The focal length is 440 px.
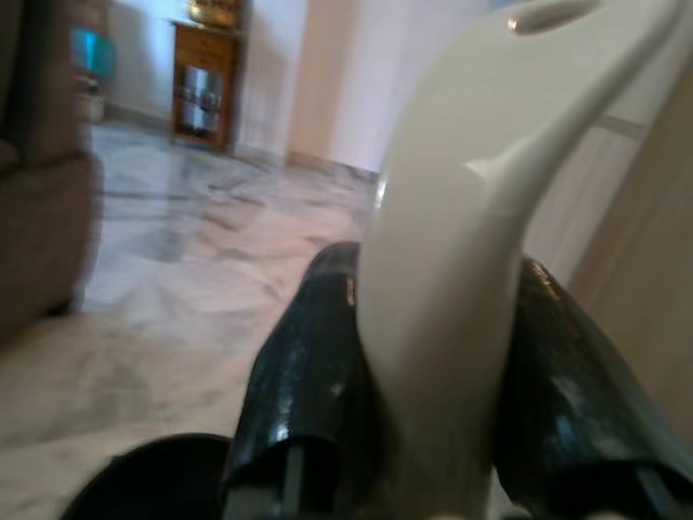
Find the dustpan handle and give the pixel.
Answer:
(476, 216)

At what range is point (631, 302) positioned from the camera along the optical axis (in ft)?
2.808

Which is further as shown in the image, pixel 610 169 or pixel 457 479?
pixel 610 169

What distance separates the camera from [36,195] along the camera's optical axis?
2.887 ft

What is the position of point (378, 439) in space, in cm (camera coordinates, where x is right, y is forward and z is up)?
(0.5, 6.1, -2.6)

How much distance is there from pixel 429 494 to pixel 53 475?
1.029 metres

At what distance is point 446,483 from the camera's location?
0.063 metres

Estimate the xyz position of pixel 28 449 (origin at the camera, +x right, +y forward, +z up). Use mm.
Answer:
(-619, 857, -381)

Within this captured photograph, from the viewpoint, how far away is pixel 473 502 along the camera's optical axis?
0.061 m

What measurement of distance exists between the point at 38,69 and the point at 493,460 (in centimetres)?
108.2

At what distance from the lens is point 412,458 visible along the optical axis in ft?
0.204

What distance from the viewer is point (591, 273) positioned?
850 mm

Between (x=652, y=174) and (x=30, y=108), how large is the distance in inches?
46.50

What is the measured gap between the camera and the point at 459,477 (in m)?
0.063

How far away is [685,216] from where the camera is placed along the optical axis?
0.794 metres

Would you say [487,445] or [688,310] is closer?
[487,445]
